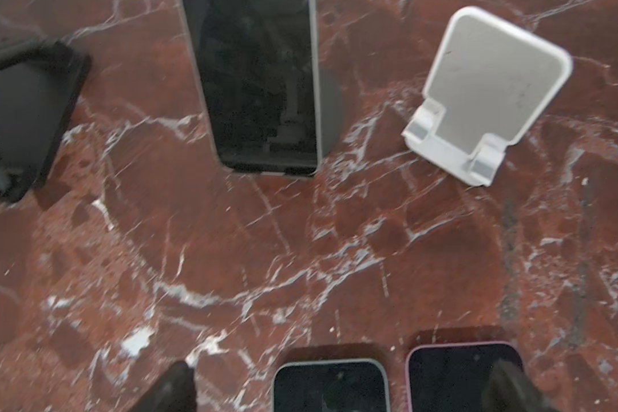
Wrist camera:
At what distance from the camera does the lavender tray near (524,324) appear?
Lavender tray not found
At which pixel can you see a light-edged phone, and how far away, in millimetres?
(244,40), 210 mm
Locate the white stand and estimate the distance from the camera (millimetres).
(492,91), 225 mm
